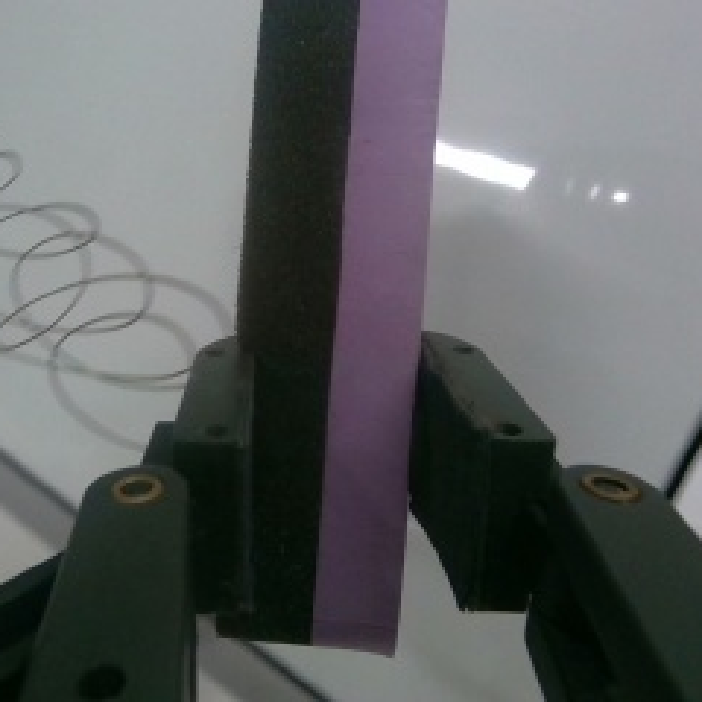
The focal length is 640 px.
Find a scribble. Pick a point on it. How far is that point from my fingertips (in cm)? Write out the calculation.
Where the fingertips would meet: at (327, 387), depth ≈ 11.2 cm
Scribble: at (42, 241), depth ≈ 24.5 cm
Ahead = object depth − fingertip depth = 24.5 − 11.2 = 13.3 cm
Right of the fingertips ≈ -9.9 cm
Down from the fingertips ≈ -4.9 cm
Total distance = √(ahead² + right² + down²) = √(13.3² + (-9.9)² + (-4.9)²) = 17.3 cm
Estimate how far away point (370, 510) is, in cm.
9.5
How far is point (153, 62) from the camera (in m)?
0.228
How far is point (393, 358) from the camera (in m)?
0.096
